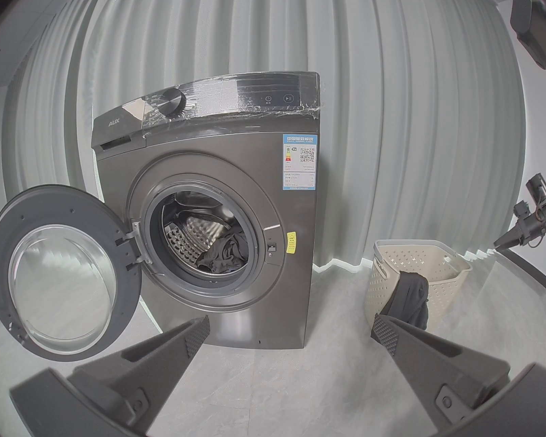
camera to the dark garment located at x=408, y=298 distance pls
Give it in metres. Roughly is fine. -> 0.41
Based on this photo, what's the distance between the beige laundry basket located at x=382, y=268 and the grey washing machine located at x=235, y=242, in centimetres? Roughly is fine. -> 52
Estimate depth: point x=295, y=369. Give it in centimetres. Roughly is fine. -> 49
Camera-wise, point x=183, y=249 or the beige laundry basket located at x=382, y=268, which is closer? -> beige laundry basket located at x=382, y=268
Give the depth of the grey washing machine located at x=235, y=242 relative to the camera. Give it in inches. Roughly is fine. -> 23
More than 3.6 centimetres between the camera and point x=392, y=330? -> yes
